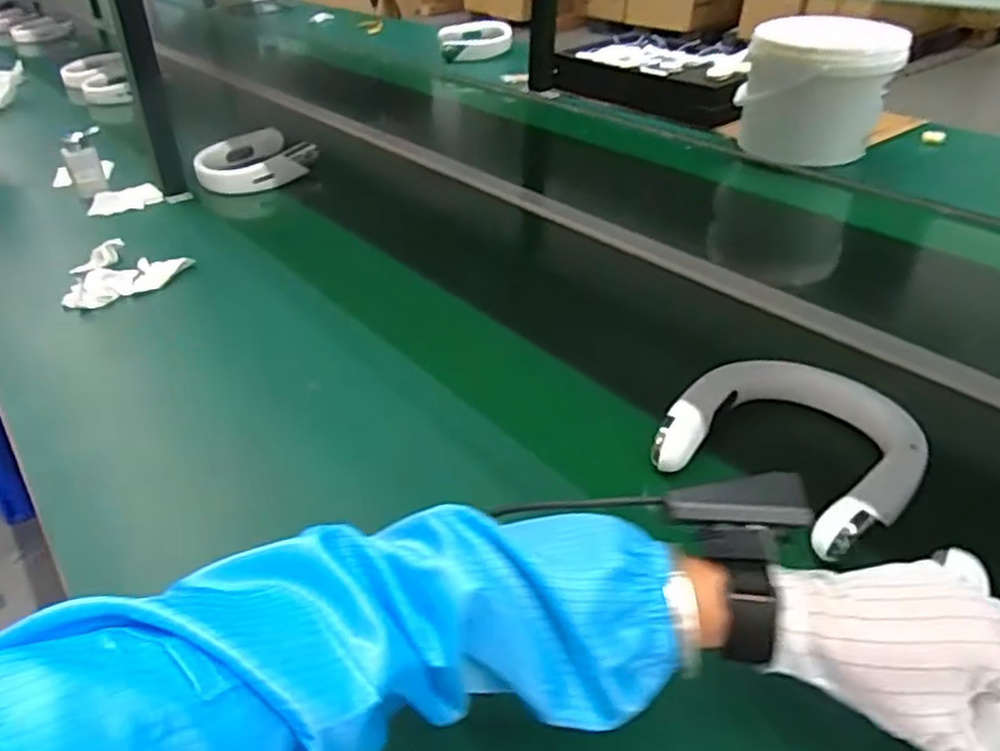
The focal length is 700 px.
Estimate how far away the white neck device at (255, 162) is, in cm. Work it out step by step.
Edge pixels: (197, 180), (315, 144)
Real span ≈ 23.2 cm
Span in the image = √((315 - 197)² + (180 - 144)²) = 123 px
Distance from the camera = focal length × real span / span in the image = 700 × 23.2 / 123 = 132.0 cm
